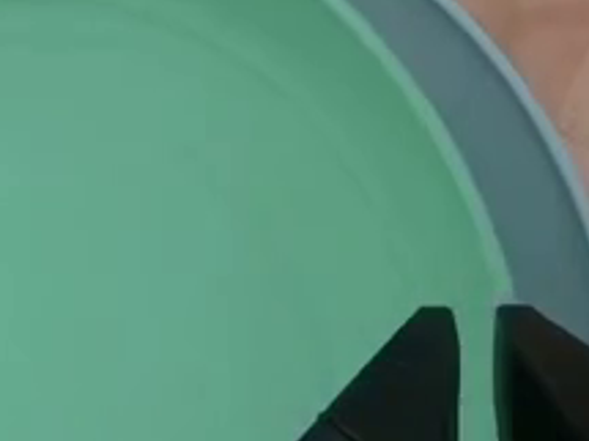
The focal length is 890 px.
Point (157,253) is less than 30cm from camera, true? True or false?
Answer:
True.
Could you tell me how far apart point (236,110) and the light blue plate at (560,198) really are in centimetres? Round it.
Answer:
Approximately 7cm.
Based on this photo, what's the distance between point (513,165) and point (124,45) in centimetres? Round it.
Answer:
Approximately 9cm.
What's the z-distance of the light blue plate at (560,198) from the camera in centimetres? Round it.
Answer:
Approximately 16cm.
